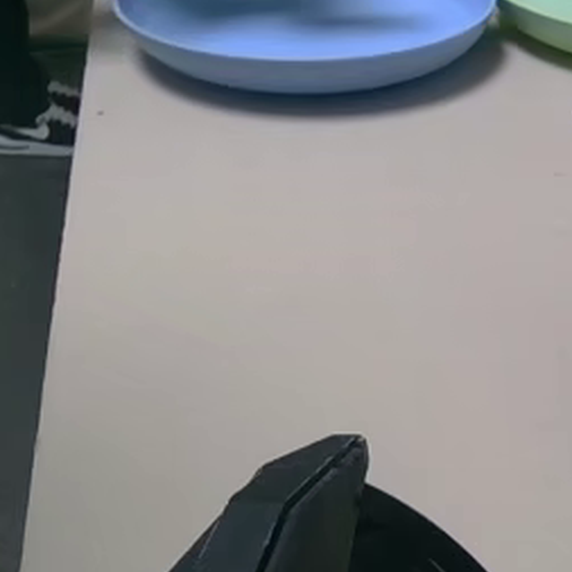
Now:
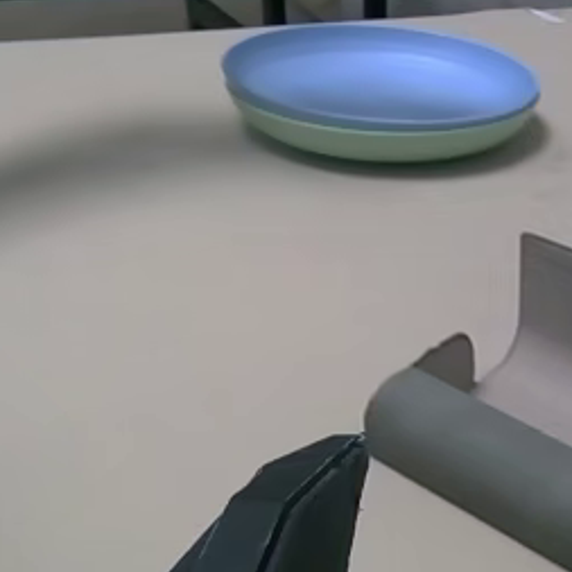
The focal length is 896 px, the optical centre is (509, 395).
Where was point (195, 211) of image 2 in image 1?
[446, 102]
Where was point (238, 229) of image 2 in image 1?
[486, 124]
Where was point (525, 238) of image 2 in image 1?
out of view
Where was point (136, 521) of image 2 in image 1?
[351, 402]
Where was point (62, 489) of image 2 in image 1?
[286, 361]
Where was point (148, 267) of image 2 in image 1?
[393, 154]
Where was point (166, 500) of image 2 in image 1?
[381, 386]
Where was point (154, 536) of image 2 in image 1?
[366, 420]
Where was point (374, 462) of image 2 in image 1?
out of view
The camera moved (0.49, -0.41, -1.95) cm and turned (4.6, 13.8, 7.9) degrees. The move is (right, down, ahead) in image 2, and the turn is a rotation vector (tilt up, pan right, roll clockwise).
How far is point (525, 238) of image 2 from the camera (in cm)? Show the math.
Match in image 1: out of view, so can't triangulate
Estimated depth: about 32.0 cm
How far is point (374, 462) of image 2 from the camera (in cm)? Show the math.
Match in image 1: out of view, so can't triangulate
Estimated depth: about 29.1 cm
